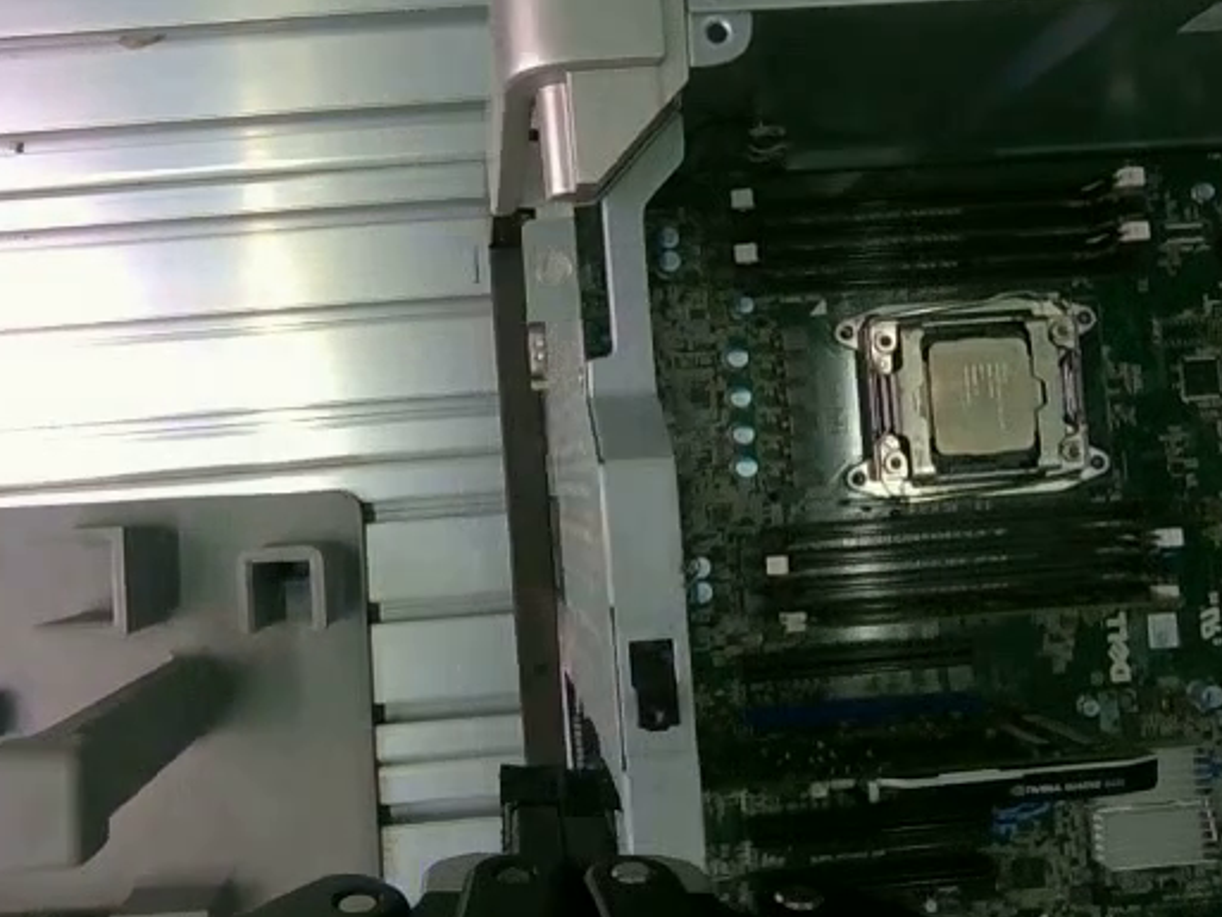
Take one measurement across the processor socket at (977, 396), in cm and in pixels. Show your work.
Physical span ≈ 8.6 cm
Edges: (862, 406), (1080, 388)
Span in the image = √((1080 − 862)² + (406 − 388)²) = 219 px
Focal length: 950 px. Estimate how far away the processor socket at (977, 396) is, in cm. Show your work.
Distance = focal length × physical span / span in the image = 950 × 8.6 / 219 = 37.3 cm
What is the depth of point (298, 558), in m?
0.328
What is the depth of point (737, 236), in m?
0.351
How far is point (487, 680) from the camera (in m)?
0.370
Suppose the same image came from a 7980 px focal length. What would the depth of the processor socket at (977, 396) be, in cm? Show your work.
Distance = focal length × physical span / span in the image = 7980 × 8.6 / 219 = 313.4 cm
